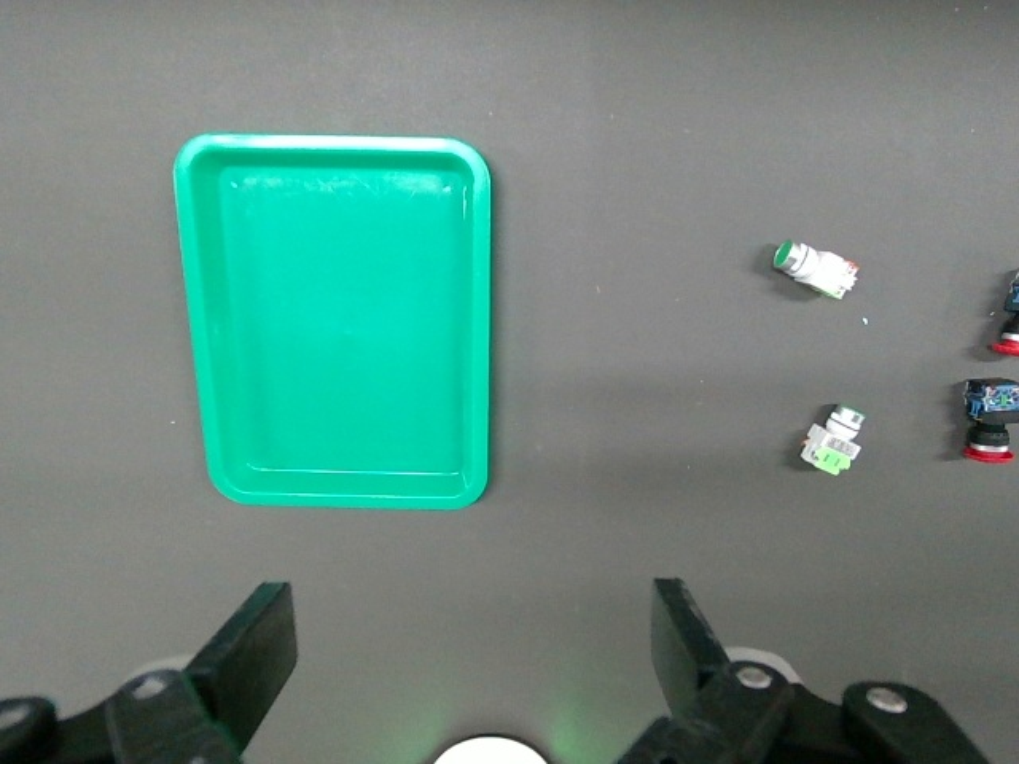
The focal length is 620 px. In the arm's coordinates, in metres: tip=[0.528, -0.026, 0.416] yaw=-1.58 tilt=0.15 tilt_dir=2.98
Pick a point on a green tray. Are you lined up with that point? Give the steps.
Green tray: at (335, 319)
Spot straight below the gripper: (512, 351)
Error right in the image ≈ -0.162 m
Error up in the image ≈ 0.034 m
Image right, in the arm's axes = (cos(yaw), sin(yaw)) = (cos(-1.58), sin(-1.58)) = (-0.009, -1.000)
Image up, in the arm's axes = (-sin(yaw), cos(yaw)) = (1.000, -0.009)
Move = error right × image right + error up × image up = -0.162 × (-0.009, -1.000) + 0.034 × (1.000, -0.009) = (0.035, 0.162) m
Target = tip + move = (0.528, -0.026) + (0.035, 0.162) = (0.563, 0.136) m
Length of the move = √(0.035² + 0.162²) = 0.166 m
Lined up (within 0.02 m)? 0.166 ≥ 0.02, so no
